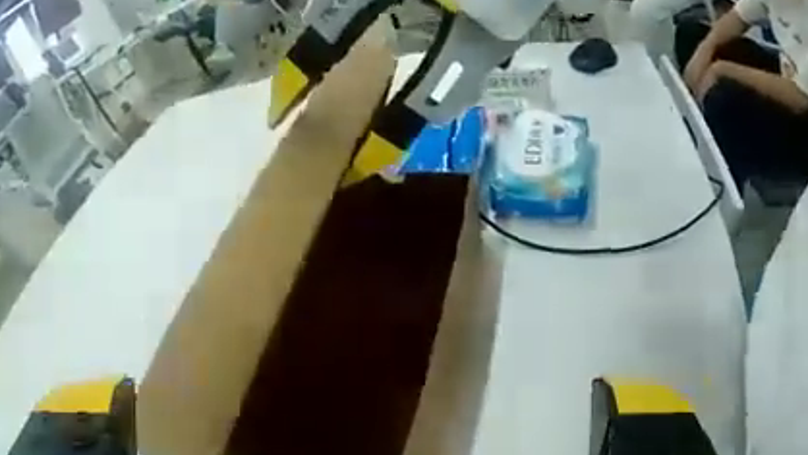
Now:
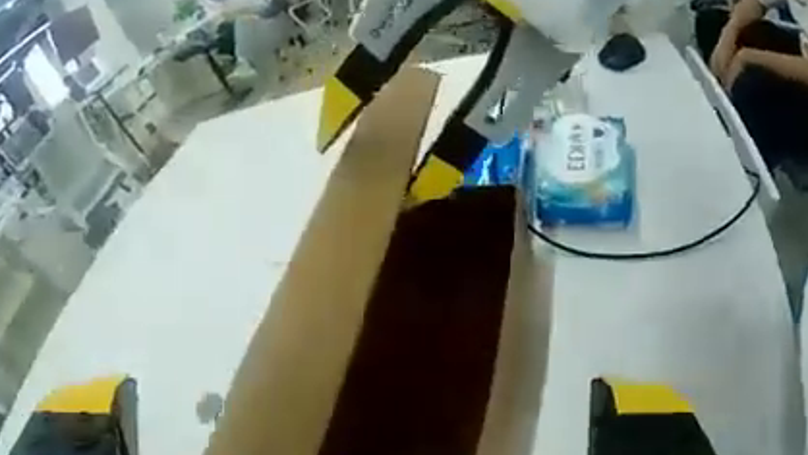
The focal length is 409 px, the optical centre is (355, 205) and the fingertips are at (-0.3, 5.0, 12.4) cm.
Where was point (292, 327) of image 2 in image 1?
[222, 293]
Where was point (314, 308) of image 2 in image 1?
[245, 276]
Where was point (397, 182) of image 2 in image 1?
[339, 157]
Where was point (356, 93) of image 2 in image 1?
[305, 73]
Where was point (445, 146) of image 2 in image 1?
[384, 124]
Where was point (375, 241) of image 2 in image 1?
[313, 211]
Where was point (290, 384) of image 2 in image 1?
[216, 345]
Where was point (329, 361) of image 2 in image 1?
[257, 324]
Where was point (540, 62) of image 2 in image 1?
[480, 50]
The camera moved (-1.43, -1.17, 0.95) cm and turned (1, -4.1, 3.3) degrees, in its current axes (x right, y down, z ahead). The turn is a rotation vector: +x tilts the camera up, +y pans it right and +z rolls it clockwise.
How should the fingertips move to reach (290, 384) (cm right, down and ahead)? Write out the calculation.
Match in image 1: (216, 345)
Lens distortion: too large to triangulate
Estimated depth ≈ 14.8 cm
Right of the camera ≈ -2.5 cm
Down from the camera ≈ 7.0 cm
From the fingertips = (right, down, depth) − fingertips = (-2.5, 7.0, 14.8) − (-0.3, 5.0, 12.4) = (-2.2, 2.0, 2.4) cm
Would the fingertips close on that exact spot? no
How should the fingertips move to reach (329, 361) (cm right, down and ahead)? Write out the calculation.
Match in image 1: (257, 324)
Lens distortion: too large to triangulate
Estimated depth ≈ 15.4 cm
Right of the camera ≈ -1.0 cm
Down from the camera ≈ 6.2 cm
From the fingertips = (right, down, depth) − fingertips = (-1.0, 6.2, 15.4) − (-0.3, 5.0, 12.4) = (-0.7, 1.2, 3.0) cm
Would the fingertips close on that exact spot? no
